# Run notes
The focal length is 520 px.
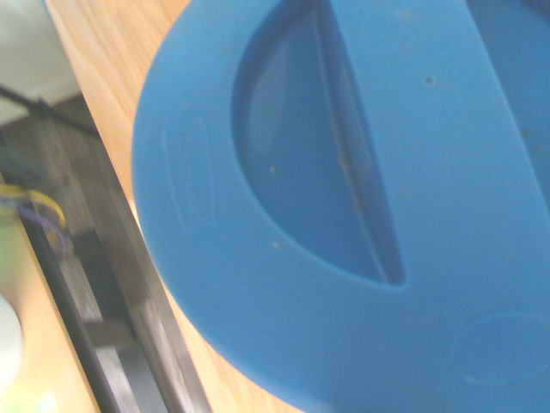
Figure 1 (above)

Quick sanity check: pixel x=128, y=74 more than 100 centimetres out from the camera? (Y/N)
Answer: N.
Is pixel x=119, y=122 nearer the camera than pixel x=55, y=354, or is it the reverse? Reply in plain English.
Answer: Pixel x=119, y=122 is nearer.
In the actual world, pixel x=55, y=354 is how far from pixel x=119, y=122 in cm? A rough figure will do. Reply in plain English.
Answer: I get 29 centimetres.
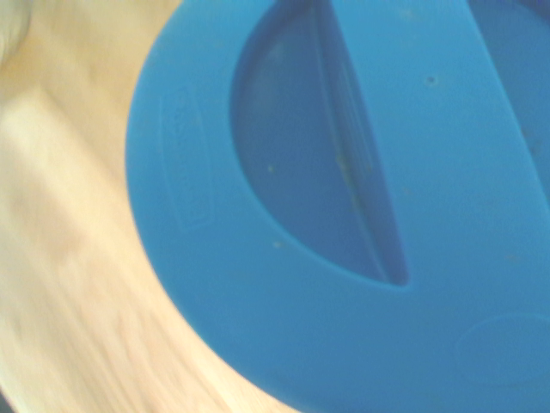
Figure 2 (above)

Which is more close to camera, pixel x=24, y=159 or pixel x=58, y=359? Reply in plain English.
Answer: Pixel x=58, y=359 is nearer the lens.
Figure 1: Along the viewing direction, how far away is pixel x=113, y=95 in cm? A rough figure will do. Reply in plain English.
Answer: It's roughly 48 centimetres from the lens.
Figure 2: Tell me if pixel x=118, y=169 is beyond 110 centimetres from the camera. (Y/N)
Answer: N.
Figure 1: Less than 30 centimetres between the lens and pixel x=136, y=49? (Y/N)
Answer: N.
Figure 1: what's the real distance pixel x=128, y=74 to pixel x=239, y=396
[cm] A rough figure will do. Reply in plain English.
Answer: roughly 30 centimetres
